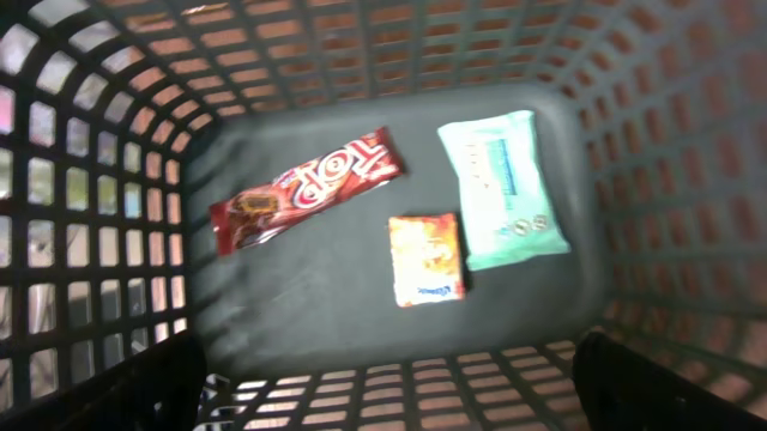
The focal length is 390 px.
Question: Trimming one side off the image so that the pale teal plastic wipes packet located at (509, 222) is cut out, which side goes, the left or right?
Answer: right

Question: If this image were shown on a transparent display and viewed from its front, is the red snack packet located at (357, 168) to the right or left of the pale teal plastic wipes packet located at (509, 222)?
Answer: left

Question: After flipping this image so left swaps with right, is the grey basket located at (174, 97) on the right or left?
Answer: right

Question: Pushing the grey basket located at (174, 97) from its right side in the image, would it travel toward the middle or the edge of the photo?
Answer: the edge

